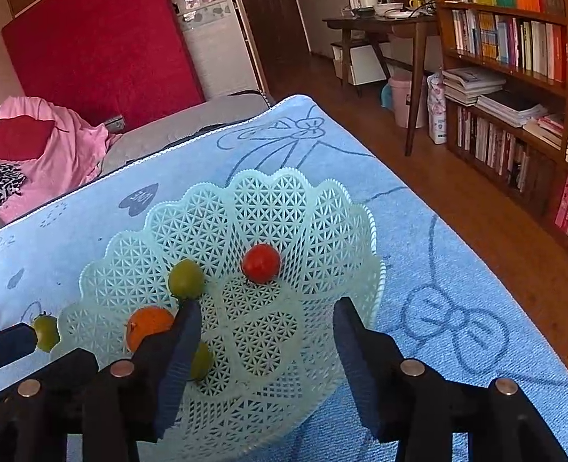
From where the camera stands, is the surface at 153,8 or the surface at 486,236 closer?
=> the surface at 486,236
How far is the surface at 518,142 from me, looking through this camera? (Unit: centimeters) Write numbers in words.
=> one hundred sixteen centimetres
From the camera, how far is the surface at 109,61? (Unit: centimeters) Write numbers in words.
=> two hundred forty-five centimetres
Looking at this photo, what's the depth of the surface at 366,104? (Unit: centimeters) Write numbers in words.
=> two hundred fifty-one centimetres
How far away from the viewer does the surface at 367,102 sit? (Unit: centimeters) Write numbers in words.
=> two hundred fifty-five centimetres
